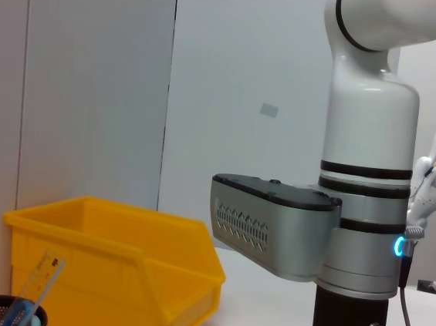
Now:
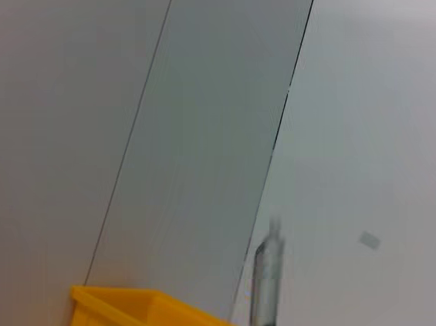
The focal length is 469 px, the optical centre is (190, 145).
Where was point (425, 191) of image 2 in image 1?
[311, 57]
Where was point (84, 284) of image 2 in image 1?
[15, 209]
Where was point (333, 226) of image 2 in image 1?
[236, 103]
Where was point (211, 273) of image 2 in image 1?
[133, 168]
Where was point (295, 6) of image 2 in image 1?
out of view
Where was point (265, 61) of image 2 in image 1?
out of view
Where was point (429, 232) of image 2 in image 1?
[317, 93]
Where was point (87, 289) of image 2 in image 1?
[19, 212]
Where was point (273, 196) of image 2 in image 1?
[179, 85]
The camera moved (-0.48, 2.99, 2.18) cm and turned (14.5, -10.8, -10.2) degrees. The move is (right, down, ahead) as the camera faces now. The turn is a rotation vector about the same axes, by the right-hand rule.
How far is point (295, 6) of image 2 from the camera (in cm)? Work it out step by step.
Match in image 1: out of view, so can't triangulate
Depth by eye ≈ 84.5 cm
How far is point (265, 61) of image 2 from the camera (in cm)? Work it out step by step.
Match in image 1: out of view, so can't triangulate
Depth by eye ≈ 77.8 cm
